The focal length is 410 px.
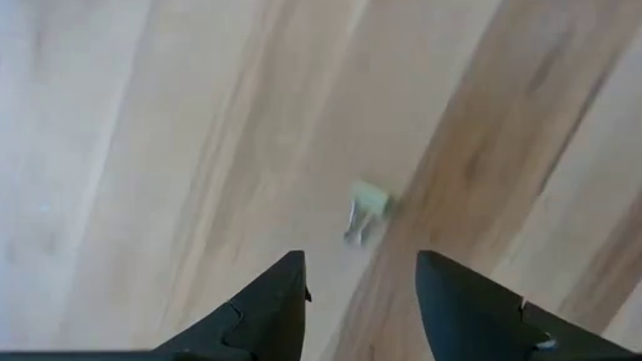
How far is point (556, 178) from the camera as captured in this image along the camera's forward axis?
14.2cm

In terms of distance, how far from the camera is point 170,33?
18.1cm

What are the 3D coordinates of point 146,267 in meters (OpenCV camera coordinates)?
(-0.086, 0.043, 0.199)

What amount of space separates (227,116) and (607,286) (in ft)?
0.534

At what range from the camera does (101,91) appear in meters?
0.195

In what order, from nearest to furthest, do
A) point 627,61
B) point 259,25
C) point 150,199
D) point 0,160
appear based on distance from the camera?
point 627,61, point 259,25, point 150,199, point 0,160

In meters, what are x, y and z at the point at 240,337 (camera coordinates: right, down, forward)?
(-0.012, 0.024, 0.060)

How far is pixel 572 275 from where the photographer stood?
144mm

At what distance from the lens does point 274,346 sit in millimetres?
66

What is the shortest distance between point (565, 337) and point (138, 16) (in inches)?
7.77

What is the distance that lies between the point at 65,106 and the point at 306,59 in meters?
0.125

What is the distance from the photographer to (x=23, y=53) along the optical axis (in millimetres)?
205

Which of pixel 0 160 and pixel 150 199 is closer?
pixel 150 199

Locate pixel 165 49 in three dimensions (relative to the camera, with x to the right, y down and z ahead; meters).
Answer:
(-0.068, -0.057, 0.182)

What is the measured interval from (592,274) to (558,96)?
2.57 inches

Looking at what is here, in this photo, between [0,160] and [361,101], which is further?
[0,160]

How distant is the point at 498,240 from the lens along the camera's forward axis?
0.494 feet

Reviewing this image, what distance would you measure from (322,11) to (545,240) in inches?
4.76

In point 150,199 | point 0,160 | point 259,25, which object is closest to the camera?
point 259,25

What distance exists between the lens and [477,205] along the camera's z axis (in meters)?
0.151

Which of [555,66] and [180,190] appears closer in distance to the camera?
[555,66]

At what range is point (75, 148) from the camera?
0.203 m

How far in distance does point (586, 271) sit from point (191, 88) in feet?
0.573
